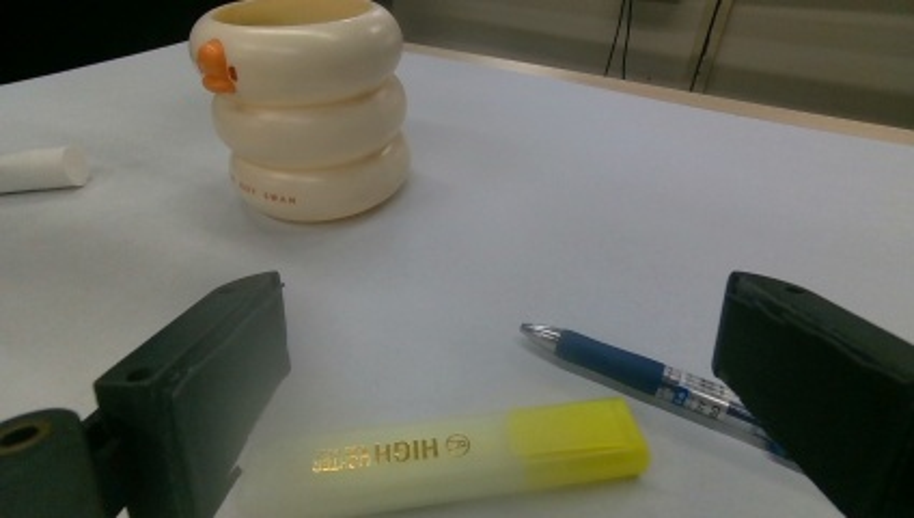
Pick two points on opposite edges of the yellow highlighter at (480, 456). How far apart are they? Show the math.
Physical span ≈ 12.4 cm
Edge pixels: (241, 489), (640, 434)
Span in the image = √((640 − 241)² + (489 − 434)²) = 403 px
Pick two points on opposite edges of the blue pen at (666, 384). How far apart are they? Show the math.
Physical span ≈ 1.5 cm
Edge pixels: (657, 404), (674, 367)
Span in the image = √((674 − 657)² + (404 − 367)²) = 41 px
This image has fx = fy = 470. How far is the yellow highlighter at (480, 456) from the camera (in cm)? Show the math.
Depth = focal length × physical span / span in the image = 470 × 12.4 / 403 = 14.5 cm
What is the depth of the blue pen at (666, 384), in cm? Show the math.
Depth = focal length × physical span / span in the image = 470 × 1.5 / 41 = 17.2 cm
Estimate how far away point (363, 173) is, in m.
0.244
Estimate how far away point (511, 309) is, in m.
0.204
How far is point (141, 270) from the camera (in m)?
0.226
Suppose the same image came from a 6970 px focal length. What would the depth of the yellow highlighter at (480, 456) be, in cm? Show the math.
Depth = focal length × physical span / span in the image = 6970 × 12.4 / 403 = 214.5 cm
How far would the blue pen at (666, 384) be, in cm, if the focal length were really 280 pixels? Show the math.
Depth = focal length × physical span / span in the image = 280 × 1.5 / 41 = 10.2 cm
